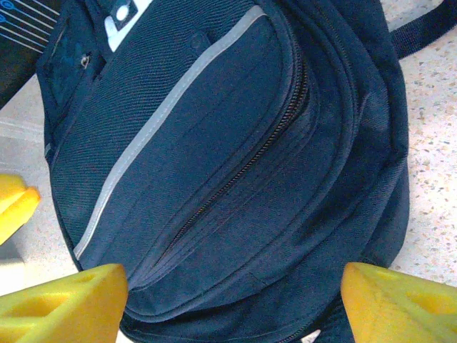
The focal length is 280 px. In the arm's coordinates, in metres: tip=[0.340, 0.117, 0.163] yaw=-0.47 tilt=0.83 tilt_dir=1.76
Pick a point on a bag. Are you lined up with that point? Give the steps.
Bag: at (262, 161)
Going straight down, the gripper lands at: (312, 253)
Error right in the image ≈ -0.016 m
Error up in the image ≈ 0.051 m
Image right, in the arm's axes = (cos(yaw), sin(yaw)) = (cos(-0.47), sin(-0.47)) = (0.892, -0.453)
Image up, in the arm's axes = (-sin(yaw), cos(yaw)) = (0.453, 0.892)
Move = error right × image right + error up × image up = -0.016 × (0.892, -0.453) + 0.051 × (0.453, 0.892) = (0.009, 0.053) m
New position = tip + move = (0.340, 0.117) + (0.009, 0.053) = (0.349, 0.170) m
Distance to move = √(0.009² + 0.053²) = 0.054 m
Lined up (within 0.02 m)? 0.054 ≥ 0.02, so no
